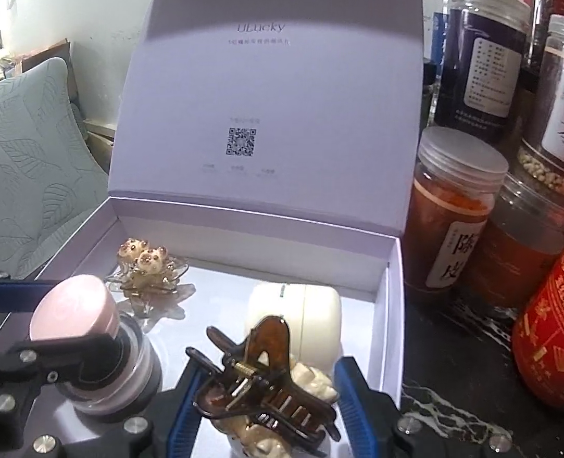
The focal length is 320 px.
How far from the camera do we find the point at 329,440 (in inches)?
5.68

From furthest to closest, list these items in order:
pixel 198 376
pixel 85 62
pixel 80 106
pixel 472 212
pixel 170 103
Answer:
pixel 80 106 > pixel 85 62 > pixel 170 103 > pixel 472 212 > pixel 198 376

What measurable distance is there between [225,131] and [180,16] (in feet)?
0.388

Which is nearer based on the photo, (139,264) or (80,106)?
(139,264)

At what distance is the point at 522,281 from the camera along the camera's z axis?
7.14 inches

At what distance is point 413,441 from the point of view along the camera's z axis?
0.062m

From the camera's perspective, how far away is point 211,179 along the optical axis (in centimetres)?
21.3

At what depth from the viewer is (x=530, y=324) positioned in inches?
6.52

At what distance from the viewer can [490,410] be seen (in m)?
0.152

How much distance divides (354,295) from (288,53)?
17.6 centimetres

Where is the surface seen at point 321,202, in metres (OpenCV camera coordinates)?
(0.025, -0.017, 0.199)

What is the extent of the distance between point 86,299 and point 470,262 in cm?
24.5

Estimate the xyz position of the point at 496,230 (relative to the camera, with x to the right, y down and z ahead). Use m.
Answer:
(0.145, -0.005, 0.182)

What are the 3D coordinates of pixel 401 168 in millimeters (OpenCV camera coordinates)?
(73, -39, 187)

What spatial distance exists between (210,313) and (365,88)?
18.3 cm

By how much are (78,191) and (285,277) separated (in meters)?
0.734

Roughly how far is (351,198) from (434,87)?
0.380ft

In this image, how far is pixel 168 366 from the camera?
179 millimetres

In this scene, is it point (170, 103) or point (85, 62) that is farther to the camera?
point (85, 62)

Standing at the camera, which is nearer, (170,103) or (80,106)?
(170,103)

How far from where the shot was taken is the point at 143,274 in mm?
197

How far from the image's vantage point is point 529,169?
167 mm

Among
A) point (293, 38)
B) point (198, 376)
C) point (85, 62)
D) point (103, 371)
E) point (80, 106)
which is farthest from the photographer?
point (80, 106)
